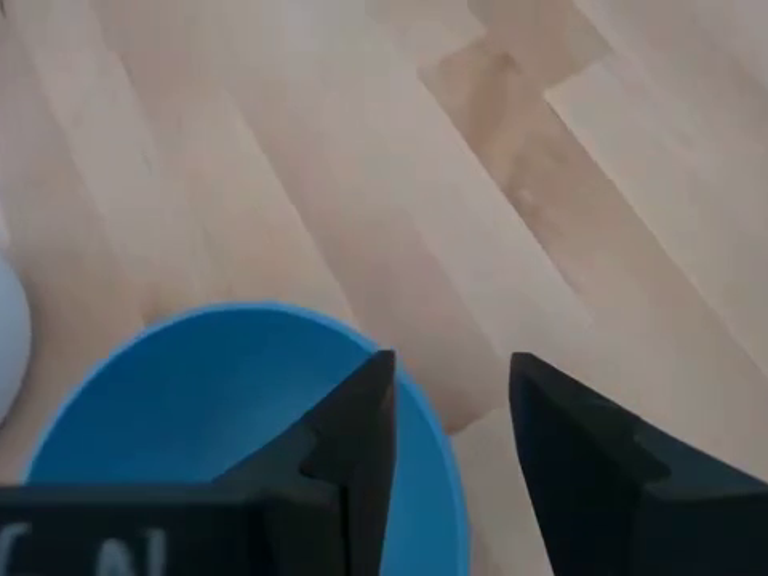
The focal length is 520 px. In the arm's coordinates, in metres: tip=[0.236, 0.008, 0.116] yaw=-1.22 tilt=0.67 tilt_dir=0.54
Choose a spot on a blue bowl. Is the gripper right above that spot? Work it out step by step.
Blue bowl: at (212, 383)
Going straight down, the gripper lands at: (480, 411)
Offset right in the image: about -0.107 m
Offset up in the image: about 0.010 m
Image right, in the arm's axes = (cos(yaw), sin(yaw)) = (cos(-1.22), sin(-1.22)) = (0.344, -0.939)
Image up, in the arm's axes = (-sin(yaw), cos(yaw)) = (0.939, 0.344)
Move = offset right * image right + offset up * image up = -0.107 * (0.344, -0.939) + 0.010 * (0.939, 0.344) = (-0.027, 0.104) m
New position = tip + move = (0.236, 0.008) + (-0.027, 0.104) = (0.209, 0.112) m
Length of the move = sqrt((-0.027)^2 + 0.104^2) = 0.107 m
Lined up (within 0.02 m)? 0.107 >= 0.02, so no
